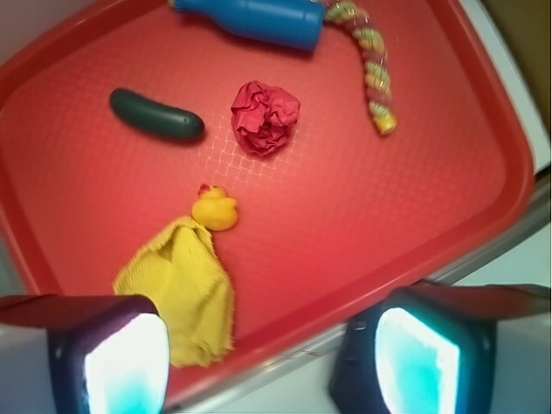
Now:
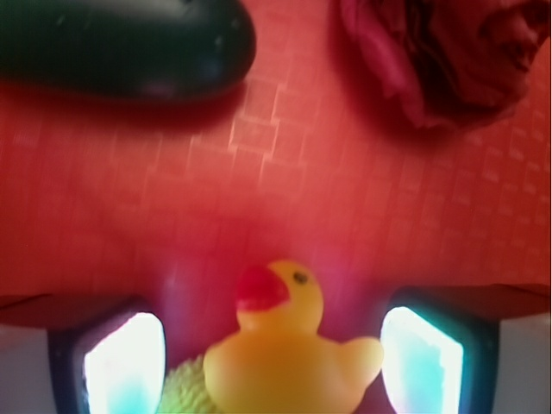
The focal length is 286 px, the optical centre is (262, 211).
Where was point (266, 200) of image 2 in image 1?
[209, 172]
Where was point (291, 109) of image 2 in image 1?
[219, 146]
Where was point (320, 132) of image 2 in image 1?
[228, 154]
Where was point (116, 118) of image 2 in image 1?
[170, 145]
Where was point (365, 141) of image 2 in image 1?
[242, 157]
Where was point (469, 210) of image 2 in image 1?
[282, 184]
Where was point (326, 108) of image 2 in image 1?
[230, 147]
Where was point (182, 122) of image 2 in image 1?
[188, 148]
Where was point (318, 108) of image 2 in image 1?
[228, 147]
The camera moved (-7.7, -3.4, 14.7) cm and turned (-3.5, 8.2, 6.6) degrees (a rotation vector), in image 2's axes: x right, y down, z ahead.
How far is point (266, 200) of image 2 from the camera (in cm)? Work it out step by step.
Match in image 1: (209, 172)
Lens distortion: small
Corrected for the turn = (209, 172) rotated by (3.5, -8.2, -6.6) degrees = (159, 161)
Parallax in x = 159 - 266 = -107 px
Pixels from centre = 159 - 262 = -103 px
Depth = (focal length * move right - pixels from centre * move ahead) / parallax = (286 * (-7.7) - (-103) * 14.7) / (-107) = (-2202.2 - (-1514.1)) / (-107) = -688.1 / (-107) = 6.4 cm
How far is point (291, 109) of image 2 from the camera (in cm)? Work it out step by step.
Match in image 1: (219, 146)
Lens distortion: small
Corrected for the turn = (219, 146) rotated by (3.5, -8.2, -6.6) degrees = (166, 133)
Parallax in x = 166 - 291 = -125 px
Pixels from centre = 166 - 262 = -96 px
Depth = (focal length * move right - pixels from centre * move ahead) / parallax = (286 * (-7.7) - (-96) * 14.7) / (-125) = (-2202.2 - (-1411.2)) / (-125) = -791 / (-125) = 6.3 cm
